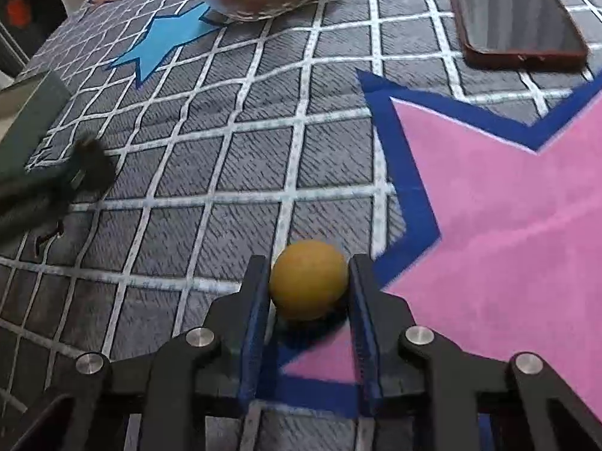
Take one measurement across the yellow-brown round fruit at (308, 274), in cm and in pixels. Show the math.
Real size ≈ 2.5 cm
Edges: (306, 240), (311, 320)
Size in the image = √((311 - 306)² + (320 - 240)²) = 80 px
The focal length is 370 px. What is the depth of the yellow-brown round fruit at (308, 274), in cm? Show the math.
Distance = focal length · real size / size in the image = 370 · 2.5 / 80 = 11.6 cm
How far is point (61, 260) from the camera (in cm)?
17.7
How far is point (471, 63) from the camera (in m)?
0.17
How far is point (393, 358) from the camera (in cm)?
7.2
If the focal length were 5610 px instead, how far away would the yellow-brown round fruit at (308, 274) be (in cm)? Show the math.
Distance = focal length · real size / size in the image = 5610 · 2.5 / 80 = 175.3 cm
